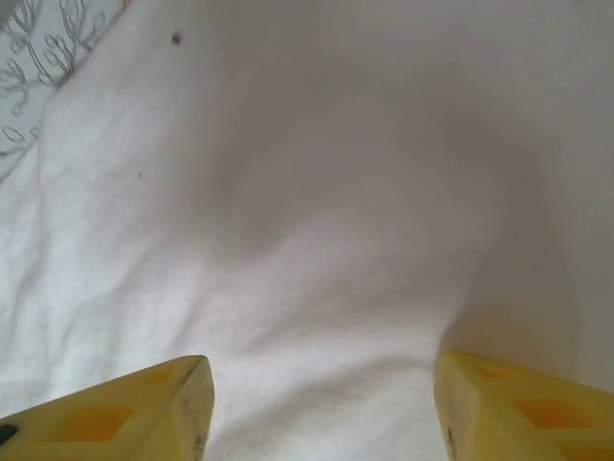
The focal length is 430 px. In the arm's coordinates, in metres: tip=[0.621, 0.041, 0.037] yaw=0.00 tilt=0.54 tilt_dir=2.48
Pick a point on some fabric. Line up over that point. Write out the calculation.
Fabric: pixel (393, 156)
Where the gripper would land: (348, 346)
Gap right in the image ≈ 0.012 m
Gap up in the image ≈ 0.046 m
Image right, in the arm's axes = (cos(yaw), sin(yaw)) = (cos(0.00), sin(0.00)) = (1.000, 0.000)
Image up, in the arm's axes = (-sin(yaw), cos(yaw)) = (0.000, 1.000)
Move = gap right × image right + gap up × image up = 0.012 × (1.000, 0.000) + 0.046 × (0.000, 1.000) = (0.012, 0.046) m
New position = tip + move = (0.621, 0.041) + (0.012, 0.046) = (0.633, 0.087) m
Length of the move = √(0.012² + 0.046²) = 0.048 m
Lined up already (within 0.02 m)? 0.048 ≥ 0.02, so no
